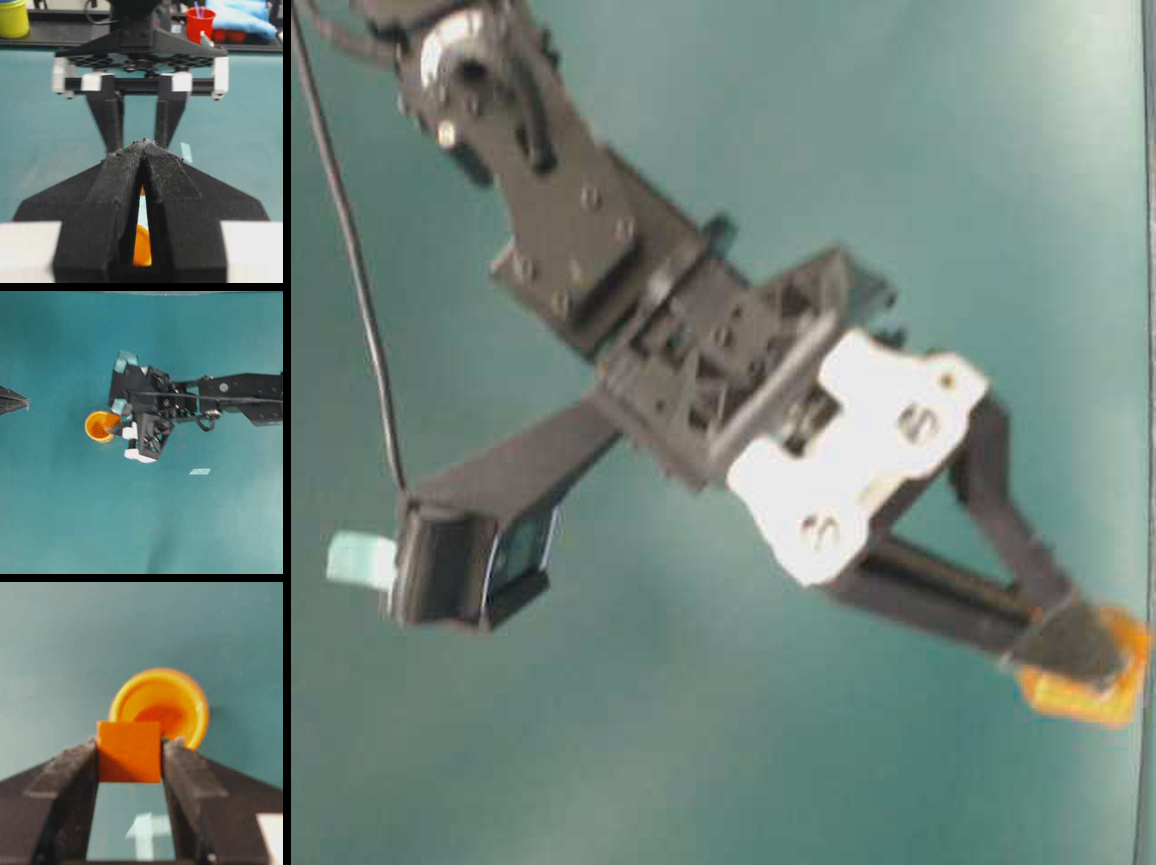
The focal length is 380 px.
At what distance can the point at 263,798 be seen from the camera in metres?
0.084

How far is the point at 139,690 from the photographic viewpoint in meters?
0.242

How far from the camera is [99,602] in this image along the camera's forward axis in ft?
0.962

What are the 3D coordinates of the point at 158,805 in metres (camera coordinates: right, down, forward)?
(0.012, 0.057, 0.267)

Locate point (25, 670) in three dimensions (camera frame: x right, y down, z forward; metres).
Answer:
(-0.088, -0.040, 0.289)

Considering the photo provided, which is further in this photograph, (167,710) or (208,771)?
(167,710)

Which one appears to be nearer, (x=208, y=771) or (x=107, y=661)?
(x=208, y=771)

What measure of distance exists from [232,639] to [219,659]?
17 mm

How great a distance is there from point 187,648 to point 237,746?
7.9 cm

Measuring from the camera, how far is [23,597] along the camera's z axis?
29.8 cm

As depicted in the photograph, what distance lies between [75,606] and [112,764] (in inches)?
7.33

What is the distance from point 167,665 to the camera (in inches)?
11.12

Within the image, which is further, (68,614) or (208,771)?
(68,614)

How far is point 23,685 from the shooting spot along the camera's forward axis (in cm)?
28.7

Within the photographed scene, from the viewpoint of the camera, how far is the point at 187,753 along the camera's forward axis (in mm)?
125

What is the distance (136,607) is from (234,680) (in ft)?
0.300

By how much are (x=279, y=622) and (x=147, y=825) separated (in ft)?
0.573

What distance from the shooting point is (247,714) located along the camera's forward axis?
273mm

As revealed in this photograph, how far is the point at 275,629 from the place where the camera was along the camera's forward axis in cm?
28.1

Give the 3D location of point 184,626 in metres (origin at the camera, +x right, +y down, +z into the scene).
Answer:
(0.032, -0.072, 0.286)
